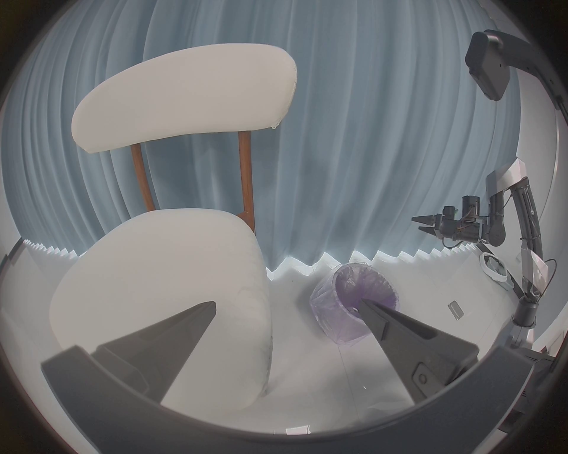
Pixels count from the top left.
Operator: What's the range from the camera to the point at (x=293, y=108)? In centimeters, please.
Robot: Roughly 40 cm
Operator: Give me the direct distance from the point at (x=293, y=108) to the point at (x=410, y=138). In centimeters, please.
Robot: Roughly 52 cm
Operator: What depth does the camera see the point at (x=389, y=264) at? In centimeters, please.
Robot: Roughly 86 cm
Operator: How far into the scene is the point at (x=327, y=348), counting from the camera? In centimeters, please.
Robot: Roughly 49 cm
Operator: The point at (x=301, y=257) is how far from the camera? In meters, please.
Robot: Roughly 0.81 m
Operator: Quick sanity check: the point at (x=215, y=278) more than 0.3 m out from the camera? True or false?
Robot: False
